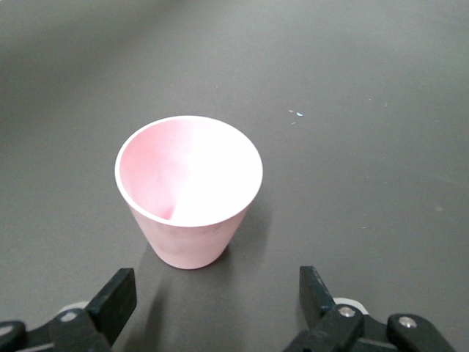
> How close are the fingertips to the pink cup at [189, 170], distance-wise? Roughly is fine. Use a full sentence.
Right now, the pink cup at [189, 170] is 3 inches from the gripper tips.
